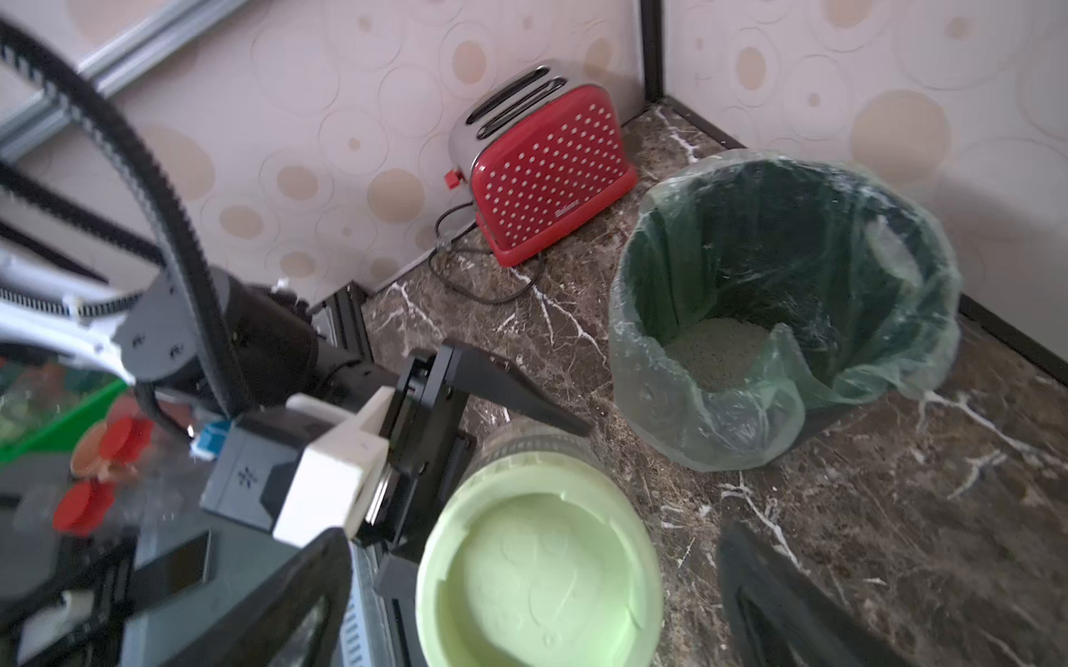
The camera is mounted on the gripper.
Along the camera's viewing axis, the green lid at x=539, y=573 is 11.9 centimetres out.
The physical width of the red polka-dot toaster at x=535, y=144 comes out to 23.7 centimetres.
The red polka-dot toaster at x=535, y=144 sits 52.8 centimetres from the camera.
